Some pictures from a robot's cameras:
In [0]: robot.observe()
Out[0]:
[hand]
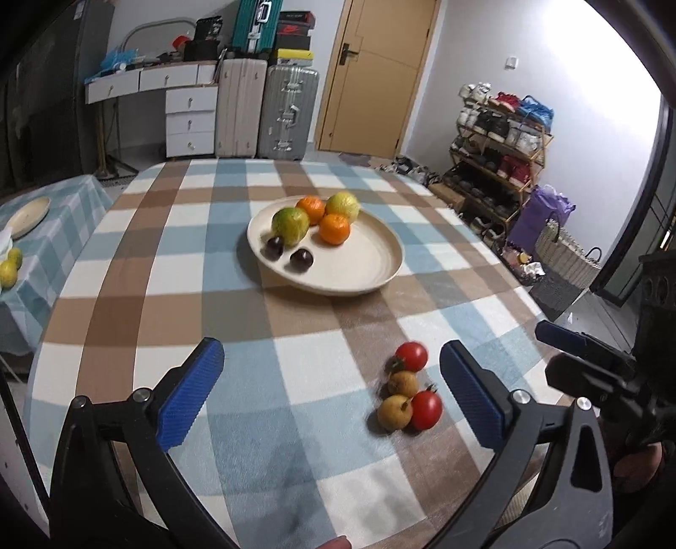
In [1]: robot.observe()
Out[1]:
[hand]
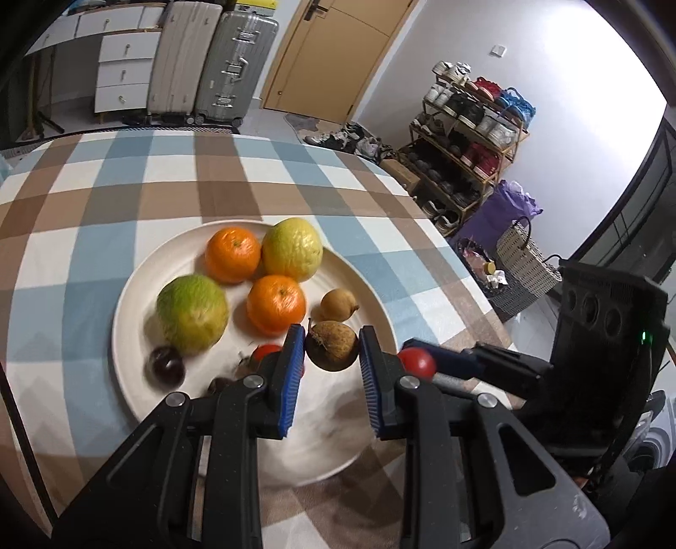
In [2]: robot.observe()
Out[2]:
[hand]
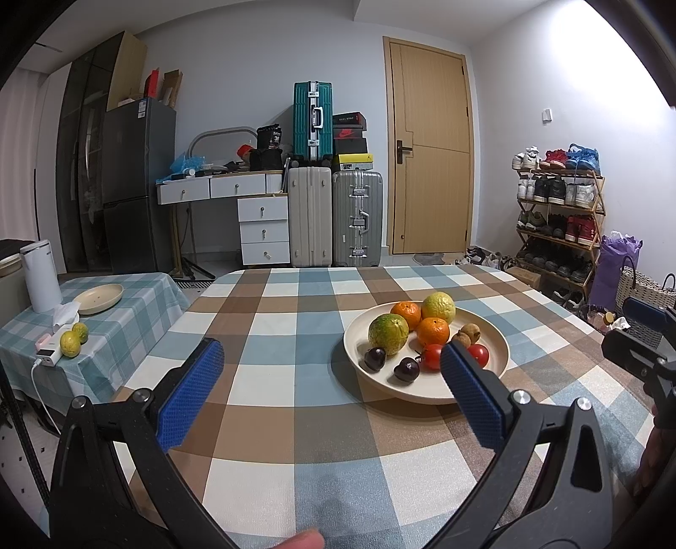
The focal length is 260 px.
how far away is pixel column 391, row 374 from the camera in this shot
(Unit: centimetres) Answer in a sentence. Pixel column 391, row 374 sits 25.1 cm from the camera.
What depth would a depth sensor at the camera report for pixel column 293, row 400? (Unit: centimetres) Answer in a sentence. In this image, the depth of pixel column 293, row 400 is roughly 22.1 cm.
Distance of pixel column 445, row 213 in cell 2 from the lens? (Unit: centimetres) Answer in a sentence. Pixel column 445, row 213 in cell 2 sits 236.8 cm from the camera.
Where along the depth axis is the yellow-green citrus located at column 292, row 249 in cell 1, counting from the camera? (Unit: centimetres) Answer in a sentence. Relative to the camera, the yellow-green citrus located at column 292, row 249 in cell 1 sits at a depth of 18.4 cm.
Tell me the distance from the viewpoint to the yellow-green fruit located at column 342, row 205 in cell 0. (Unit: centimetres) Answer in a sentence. In camera coordinates, the yellow-green fruit located at column 342, row 205 in cell 0 has a depth of 35.3 cm.
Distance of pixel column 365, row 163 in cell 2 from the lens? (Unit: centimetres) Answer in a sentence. Pixel column 365, row 163 in cell 2 has a depth from the camera of 178.8 cm.
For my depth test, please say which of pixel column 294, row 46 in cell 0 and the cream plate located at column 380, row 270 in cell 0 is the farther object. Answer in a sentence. Comparing the cream plate located at column 380, row 270 in cell 0 and pixel column 294, row 46 in cell 0, the more distant object is pixel column 294, row 46 in cell 0.
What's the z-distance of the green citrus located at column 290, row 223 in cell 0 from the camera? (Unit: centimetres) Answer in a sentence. Seen from the camera, the green citrus located at column 290, row 223 in cell 0 lies at a depth of 29.3 cm.
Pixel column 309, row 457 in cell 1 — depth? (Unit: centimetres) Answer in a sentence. The camera depth at pixel column 309, row 457 in cell 1 is 12.4 cm.
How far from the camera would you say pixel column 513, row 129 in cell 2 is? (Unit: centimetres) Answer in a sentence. From where the picture was taken, pixel column 513, row 129 in cell 2 is about 163.7 cm away.
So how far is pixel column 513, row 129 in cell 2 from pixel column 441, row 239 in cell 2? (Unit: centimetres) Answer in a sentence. The distance separating pixel column 513, row 129 in cell 2 and pixel column 441, row 239 in cell 2 is roughly 133.7 cm.
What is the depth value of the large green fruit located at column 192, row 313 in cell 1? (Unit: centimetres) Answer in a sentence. The z-distance from the camera to the large green fruit located at column 192, row 313 in cell 1 is 11.6 cm.
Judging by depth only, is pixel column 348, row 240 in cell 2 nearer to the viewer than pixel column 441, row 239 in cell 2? yes
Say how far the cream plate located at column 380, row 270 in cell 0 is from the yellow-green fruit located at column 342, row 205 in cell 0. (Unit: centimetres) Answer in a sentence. The real-world distance between the cream plate located at column 380, row 270 in cell 0 and the yellow-green fruit located at column 342, row 205 in cell 0 is approximately 10.5 cm.
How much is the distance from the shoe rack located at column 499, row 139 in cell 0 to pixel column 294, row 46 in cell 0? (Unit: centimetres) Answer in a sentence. Taking depth into account, the shoe rack located at column 499, row 139 in cell 0 and pixel column 294, row 46 in cell 0 are 146.6 cm apart.
